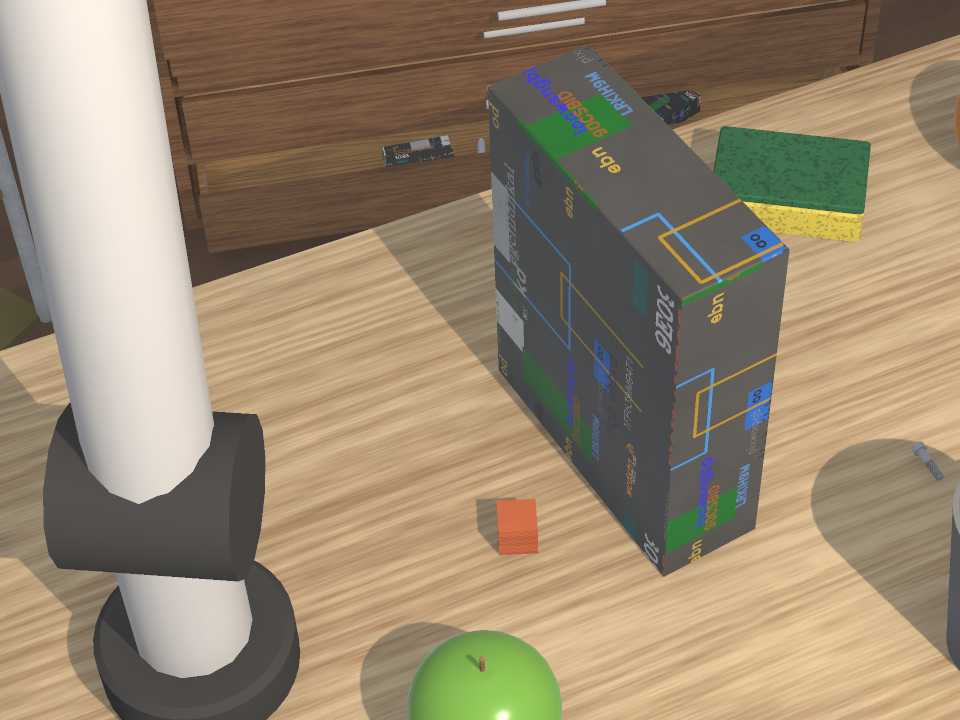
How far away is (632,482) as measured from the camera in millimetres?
1050

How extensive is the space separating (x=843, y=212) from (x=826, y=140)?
59 millimetres

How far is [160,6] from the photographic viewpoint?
6.621ft

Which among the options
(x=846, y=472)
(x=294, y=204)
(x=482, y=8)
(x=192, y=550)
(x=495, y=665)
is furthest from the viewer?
(x=294, y=204)

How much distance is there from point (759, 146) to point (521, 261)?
24.7cm

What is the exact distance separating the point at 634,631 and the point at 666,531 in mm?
57

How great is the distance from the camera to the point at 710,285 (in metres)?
0.906

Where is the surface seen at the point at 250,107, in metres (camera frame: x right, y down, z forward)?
(-0.277, -0.305, 2.413)

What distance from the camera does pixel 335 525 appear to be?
1098 millimetres

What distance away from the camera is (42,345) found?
46.89 inches

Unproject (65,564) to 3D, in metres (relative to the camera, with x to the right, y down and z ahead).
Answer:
(-0.190, 0.094, 0.918)

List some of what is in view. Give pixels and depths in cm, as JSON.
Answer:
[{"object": "cube", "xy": [517, 527], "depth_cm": 106.7}, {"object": "sponge", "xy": [797, 180], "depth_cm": 121.8}]

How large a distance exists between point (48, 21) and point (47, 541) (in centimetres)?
27.9

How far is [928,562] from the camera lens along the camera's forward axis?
107.0 centimetres

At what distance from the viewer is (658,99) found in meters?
2.625

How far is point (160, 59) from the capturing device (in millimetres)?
2348

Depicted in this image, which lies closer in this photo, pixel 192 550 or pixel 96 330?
pixel 96 330

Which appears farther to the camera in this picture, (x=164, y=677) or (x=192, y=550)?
(x=164, y=677)
